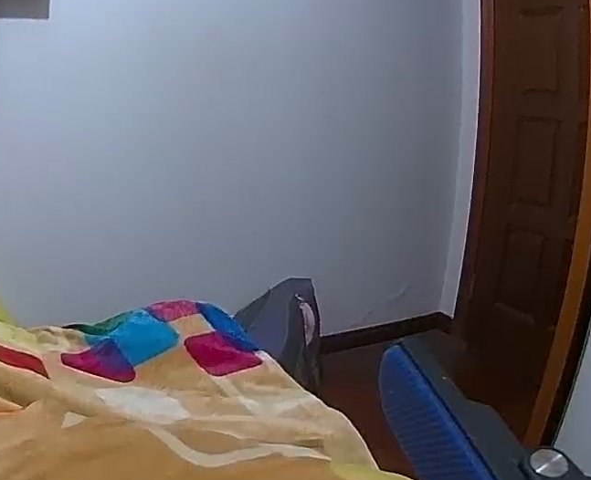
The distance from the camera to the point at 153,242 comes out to 6 ft.
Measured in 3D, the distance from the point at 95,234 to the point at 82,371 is 3 ft.
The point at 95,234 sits 5 ft from the camera.
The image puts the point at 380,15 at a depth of 7 ft.
